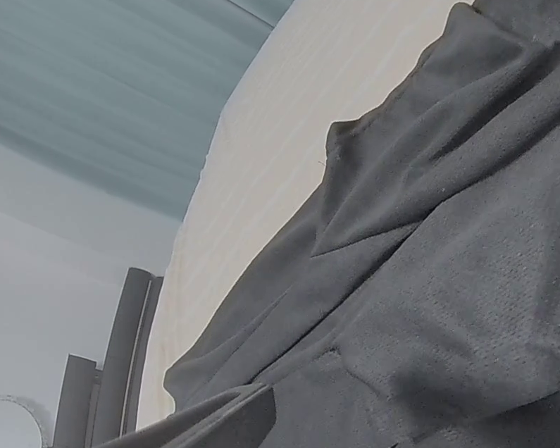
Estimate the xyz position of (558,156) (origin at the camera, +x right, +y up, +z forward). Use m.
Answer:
(0.086, 0.022, 0.090)

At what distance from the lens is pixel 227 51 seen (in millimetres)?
1736

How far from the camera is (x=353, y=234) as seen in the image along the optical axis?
18.6 centimetres

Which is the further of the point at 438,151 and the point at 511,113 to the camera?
the point at 438,151

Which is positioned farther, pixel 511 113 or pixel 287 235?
pixel 287 235

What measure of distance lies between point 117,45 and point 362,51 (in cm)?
186.3

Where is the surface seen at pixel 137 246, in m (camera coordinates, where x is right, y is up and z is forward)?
(-0.967, -0.149, 2.561)

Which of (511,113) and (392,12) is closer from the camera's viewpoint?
(511,113)

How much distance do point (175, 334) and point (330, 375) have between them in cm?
54.7

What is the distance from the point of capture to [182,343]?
599mm

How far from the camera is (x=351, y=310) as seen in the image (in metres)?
0.177

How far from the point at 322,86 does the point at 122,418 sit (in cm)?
225.5

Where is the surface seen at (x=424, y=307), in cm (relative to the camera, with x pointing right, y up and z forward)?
(4.8, -3.0, 11.9)

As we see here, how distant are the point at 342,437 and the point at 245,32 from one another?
178.8 cm

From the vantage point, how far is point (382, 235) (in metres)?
0.166

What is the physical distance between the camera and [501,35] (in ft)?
0.362

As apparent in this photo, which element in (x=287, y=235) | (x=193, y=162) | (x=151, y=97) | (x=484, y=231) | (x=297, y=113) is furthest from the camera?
(x=193, y=162)

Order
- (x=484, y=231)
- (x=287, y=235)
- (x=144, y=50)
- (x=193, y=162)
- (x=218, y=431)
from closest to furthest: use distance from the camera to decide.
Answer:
(x=218, y=431) → (x=484, y=231) → (x=287, y=235) → (x=144, y=50) → (x=193, y=162)

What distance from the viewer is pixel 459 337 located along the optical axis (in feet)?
0.327

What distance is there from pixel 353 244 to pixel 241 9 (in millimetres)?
1694

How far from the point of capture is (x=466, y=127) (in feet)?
0.415

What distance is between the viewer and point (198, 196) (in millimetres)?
1076

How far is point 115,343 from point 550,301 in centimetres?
250.6
